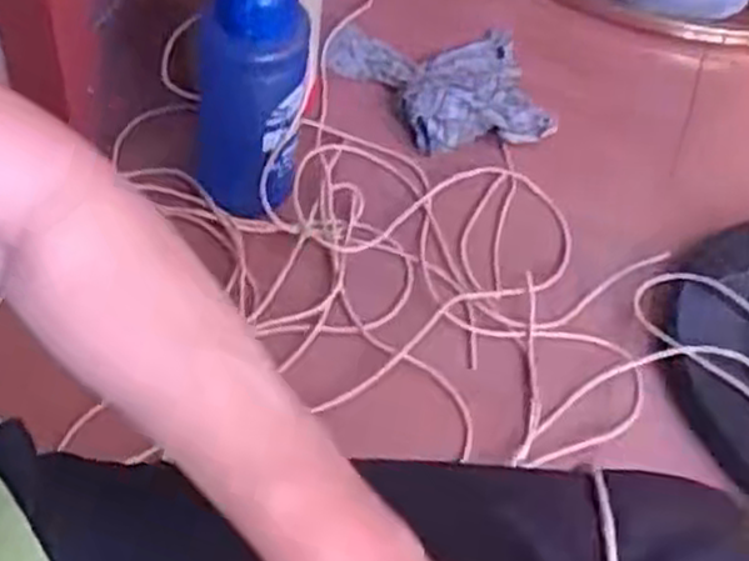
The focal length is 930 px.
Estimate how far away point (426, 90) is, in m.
1.144
